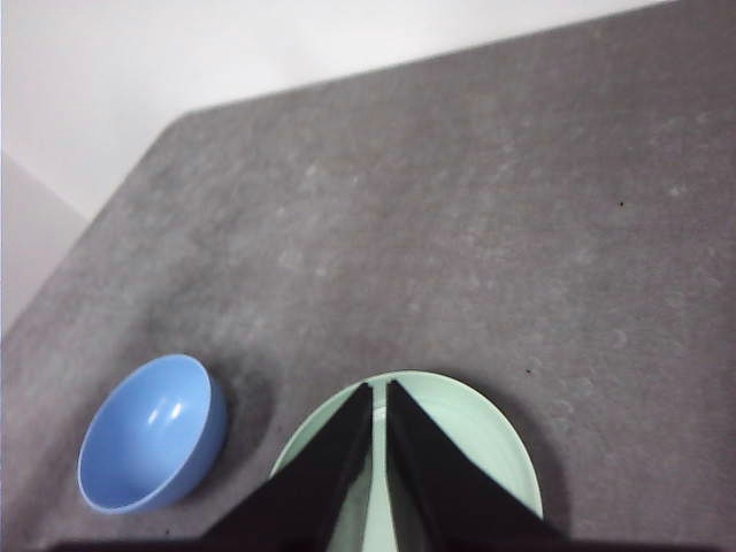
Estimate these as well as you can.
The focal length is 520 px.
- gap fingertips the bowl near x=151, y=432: 0.44 meters.
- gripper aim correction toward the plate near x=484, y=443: Right by 0.07 meters; down by 0.16 meters.
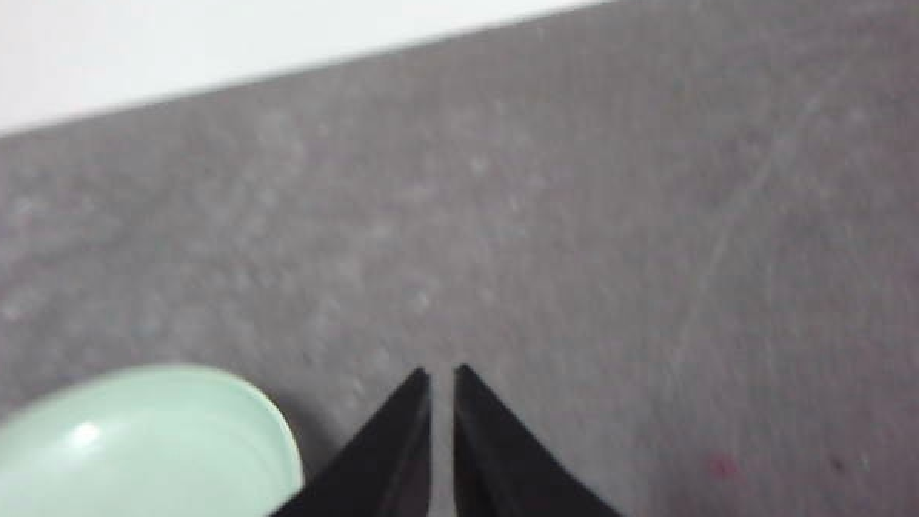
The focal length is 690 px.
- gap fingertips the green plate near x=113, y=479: 0.26 meters.
